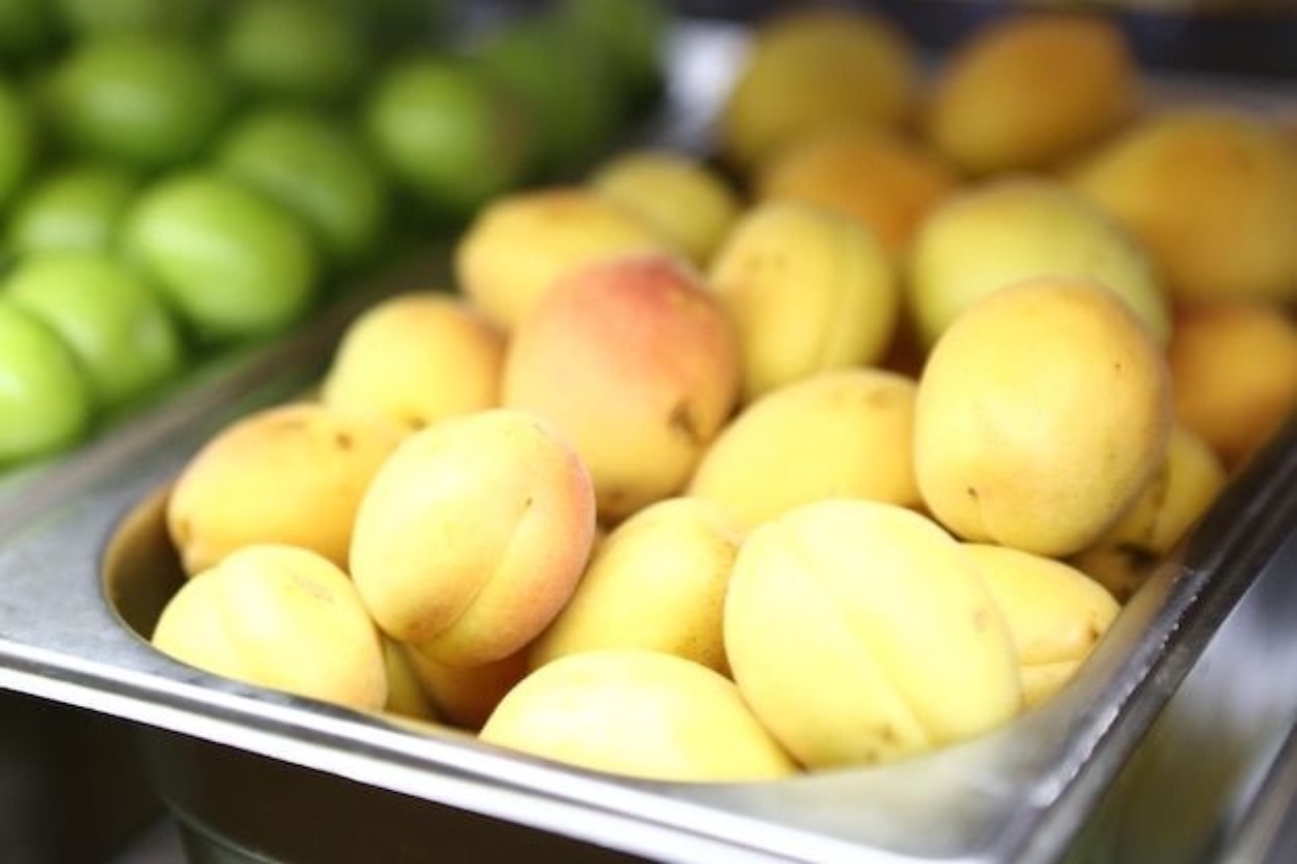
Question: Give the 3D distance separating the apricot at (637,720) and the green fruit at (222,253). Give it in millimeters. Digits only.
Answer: 208

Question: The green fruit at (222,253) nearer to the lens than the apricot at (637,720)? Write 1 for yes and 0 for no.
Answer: 0

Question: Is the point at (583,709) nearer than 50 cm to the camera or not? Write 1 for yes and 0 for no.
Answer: 1

